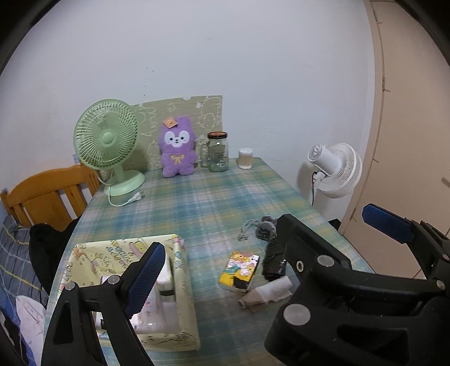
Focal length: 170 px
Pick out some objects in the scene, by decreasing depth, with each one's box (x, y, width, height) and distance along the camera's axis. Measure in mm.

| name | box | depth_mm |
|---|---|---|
| white fan | [308, 143, 54, 55] | 684 |
| small white cup | [238, 148, 15, 21] | 644 |
| glass mason jar | [200, 131, 29, 41] | 599 |
| purple plush toy | [158, 116, 39, 61] | 573 |
| green desk fan | [74, 99, 71, 97] | 372 |
| yellow cartoon box | [219, 251, 41, 42] | 270 |
| white paper roll | [238, 276, 54, 33] | 245 |
| white bottle | [130, 284, 36, 50] | 202 |

